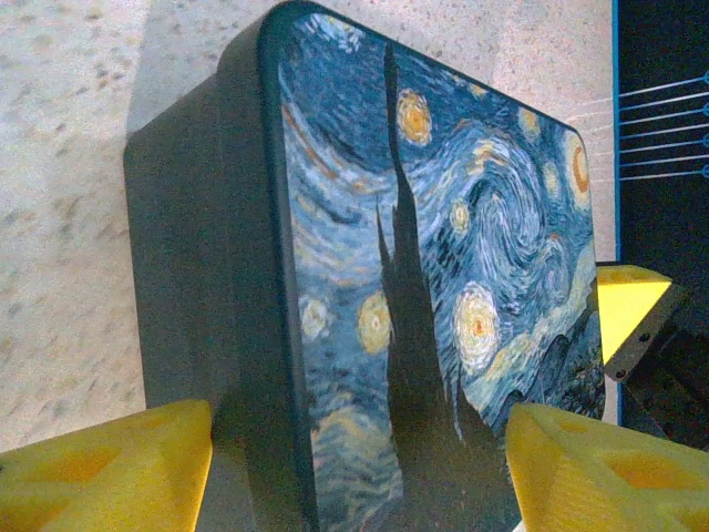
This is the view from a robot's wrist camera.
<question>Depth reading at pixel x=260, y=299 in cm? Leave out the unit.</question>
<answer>7.3</answer>
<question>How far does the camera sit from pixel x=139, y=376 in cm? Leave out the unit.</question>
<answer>12.8</answer>
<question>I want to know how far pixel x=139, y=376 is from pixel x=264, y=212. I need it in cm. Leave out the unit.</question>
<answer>8.7</answer>
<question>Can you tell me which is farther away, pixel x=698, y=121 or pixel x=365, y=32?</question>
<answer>pixel x=698, y=121</answer>
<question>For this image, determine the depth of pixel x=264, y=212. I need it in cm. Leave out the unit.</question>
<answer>7.0</answer>
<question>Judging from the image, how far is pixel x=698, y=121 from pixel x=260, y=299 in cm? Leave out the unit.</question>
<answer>65.3</answer>
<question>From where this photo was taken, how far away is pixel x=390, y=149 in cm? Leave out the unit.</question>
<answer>8.9</answer>
